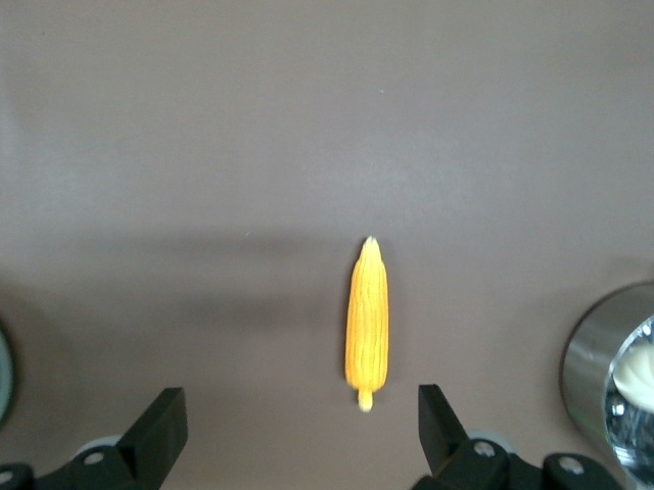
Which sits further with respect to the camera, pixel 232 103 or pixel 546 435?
pixel 546 435

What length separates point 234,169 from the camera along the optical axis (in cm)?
47.4

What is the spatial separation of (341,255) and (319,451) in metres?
0.256

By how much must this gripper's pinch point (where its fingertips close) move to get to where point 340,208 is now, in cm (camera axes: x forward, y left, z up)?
(31.3, -2.4, 10.5)

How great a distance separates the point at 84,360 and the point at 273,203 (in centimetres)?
31.7

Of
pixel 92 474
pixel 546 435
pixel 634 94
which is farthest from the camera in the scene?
pixel 546 435

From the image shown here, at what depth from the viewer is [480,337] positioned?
0.488 m

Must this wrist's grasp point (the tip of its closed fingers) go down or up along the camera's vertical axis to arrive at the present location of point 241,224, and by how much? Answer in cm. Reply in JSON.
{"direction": "up", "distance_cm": 8.7}

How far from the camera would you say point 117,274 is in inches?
19.31

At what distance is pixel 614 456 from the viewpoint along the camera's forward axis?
42.0 centimetres

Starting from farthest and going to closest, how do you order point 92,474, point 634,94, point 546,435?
point 546,435, point 634,94, point 92,474

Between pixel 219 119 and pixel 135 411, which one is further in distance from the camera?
pixel 135 411

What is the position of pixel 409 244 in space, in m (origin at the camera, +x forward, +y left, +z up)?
(0.479, -0.096, 0.003)

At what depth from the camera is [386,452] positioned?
50.5cm

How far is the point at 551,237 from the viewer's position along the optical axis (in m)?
0.473

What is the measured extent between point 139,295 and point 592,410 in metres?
0.542

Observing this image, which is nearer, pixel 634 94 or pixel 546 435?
pixel 634 94

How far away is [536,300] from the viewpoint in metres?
0.481

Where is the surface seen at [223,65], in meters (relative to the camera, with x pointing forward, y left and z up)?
(0.462, 0.125, 0.213)

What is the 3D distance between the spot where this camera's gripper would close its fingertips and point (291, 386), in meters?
0.358

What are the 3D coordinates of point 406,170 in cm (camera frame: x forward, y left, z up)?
(47.0, -9.1, 9.0)

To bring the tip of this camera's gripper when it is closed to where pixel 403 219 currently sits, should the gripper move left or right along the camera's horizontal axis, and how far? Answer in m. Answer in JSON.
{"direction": "right", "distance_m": 0.099}

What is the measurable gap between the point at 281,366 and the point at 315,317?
3.01 inches

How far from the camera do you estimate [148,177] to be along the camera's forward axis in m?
0.478

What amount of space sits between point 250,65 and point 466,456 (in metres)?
0.466

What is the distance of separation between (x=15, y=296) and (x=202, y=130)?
319 mm

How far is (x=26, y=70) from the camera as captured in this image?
468 millimetres
